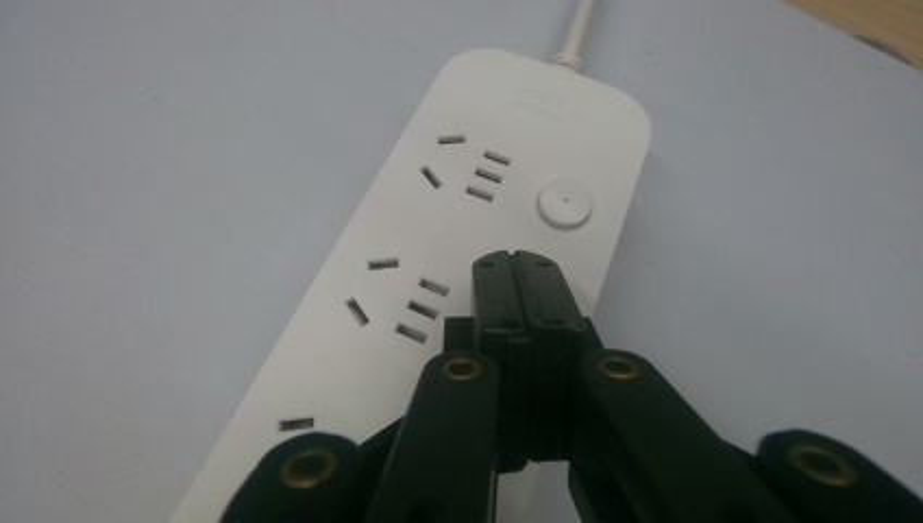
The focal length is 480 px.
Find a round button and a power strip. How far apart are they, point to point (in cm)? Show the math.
Round button: pixel (564, 201), depth ≈ 12.6 cm
Power strip: pixel (508, 177), depth ≈ 13.0 cm
Difference across the image ≈ 1.6 cm
Depth difference = 13.0 − 12.6 = 0.4 cm
Distance = √(difference across the image² + depth difference²) = √(1.6² + 0.4²) = 1.6 cm
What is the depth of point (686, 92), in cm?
18.5
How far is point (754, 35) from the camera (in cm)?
19.8
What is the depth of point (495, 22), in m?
0.199
